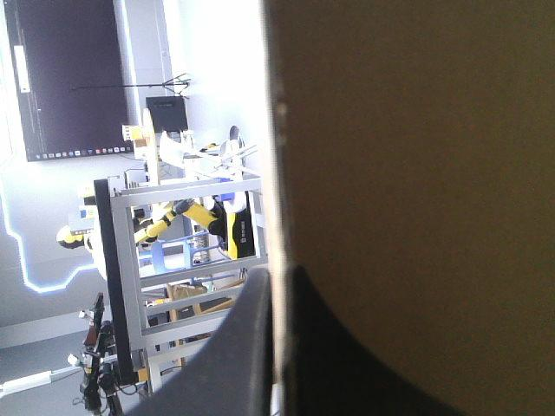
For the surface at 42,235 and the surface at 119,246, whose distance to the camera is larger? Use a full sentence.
Of the pair the surface at 42,235 and the surface at 119,246, the one farther out is the surface at 42,235.
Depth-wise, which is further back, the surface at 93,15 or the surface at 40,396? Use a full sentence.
Of the pair the surface at 93,15 and the surface at 40,396, the one farther out is the surface at 93,15.
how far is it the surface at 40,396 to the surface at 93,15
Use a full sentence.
Measured point to point, the surface at 40,396 and the surface at 93,15 are 3.80 m apart.
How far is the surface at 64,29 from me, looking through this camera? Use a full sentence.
The distance between the camera and the surface at 64,29 comes out to 4.64 m.
